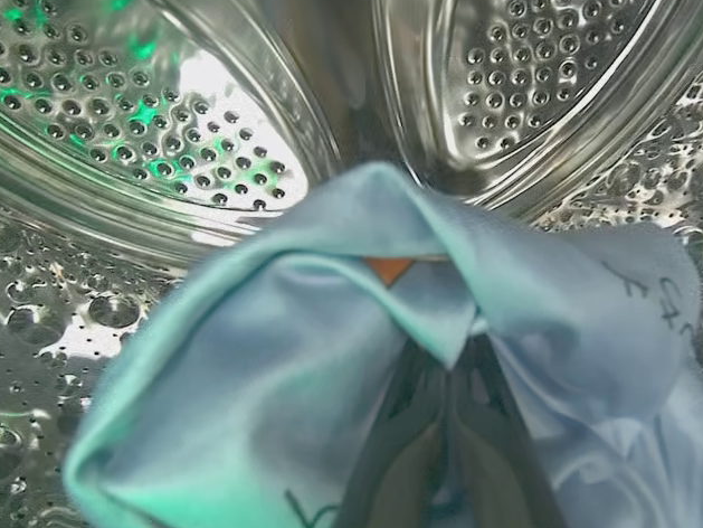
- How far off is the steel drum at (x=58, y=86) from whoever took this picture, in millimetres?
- approx. 360 millimetres
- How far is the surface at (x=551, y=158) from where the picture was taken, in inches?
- approx. 14.8 inches
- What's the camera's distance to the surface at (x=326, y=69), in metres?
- approx. 0.335 metres
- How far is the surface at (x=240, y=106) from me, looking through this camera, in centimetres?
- approx. 36.3 centimetres
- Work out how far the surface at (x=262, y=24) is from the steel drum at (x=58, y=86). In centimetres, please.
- approx. 13.7 centimetres
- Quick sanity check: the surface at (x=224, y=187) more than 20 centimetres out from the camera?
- yep
